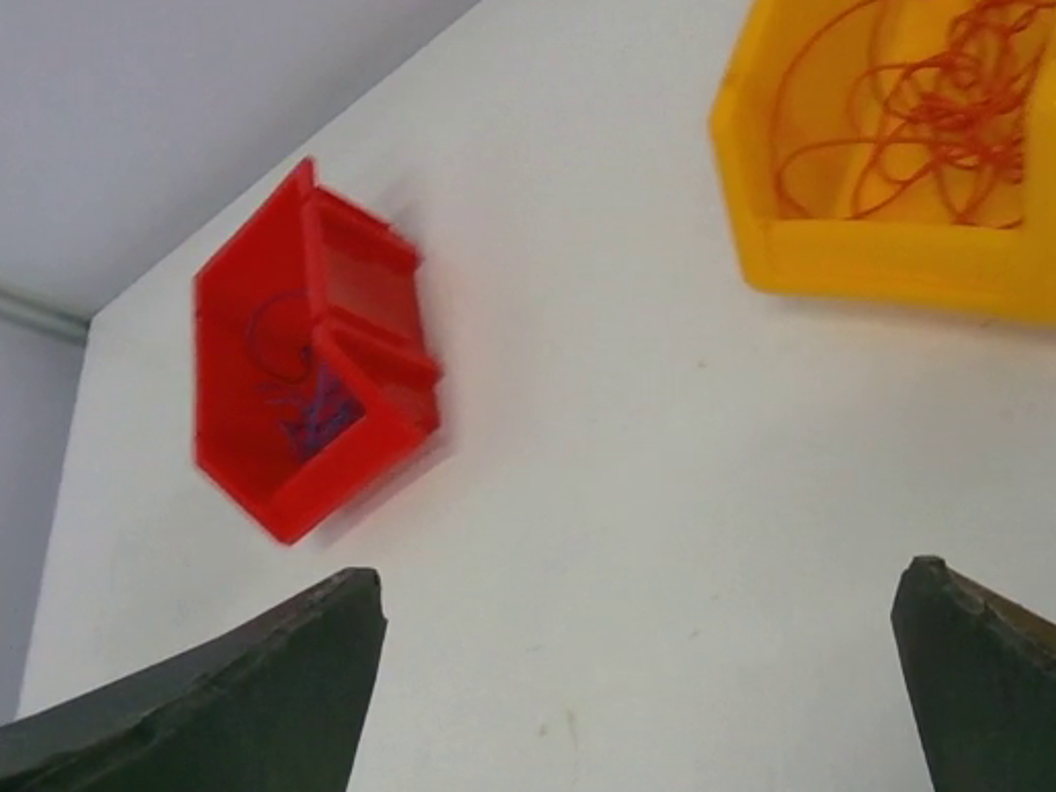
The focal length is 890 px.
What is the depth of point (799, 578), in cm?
32.6
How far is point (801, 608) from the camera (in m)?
0.322
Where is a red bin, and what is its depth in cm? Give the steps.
Position in the image: (285, 438)
Opposite edges: (205, 470), (414, 248)
Size in the image = √((414 − 205)² + (470 − 248)²) = 305 px
Real size ≈ 17.3 cm
Depth = focal length × real size / size in the image = 890 × 17.3 / 305 = 50.5 cm
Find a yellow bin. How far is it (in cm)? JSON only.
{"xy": [901, 254], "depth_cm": 28.9}
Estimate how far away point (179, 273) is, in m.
0.771
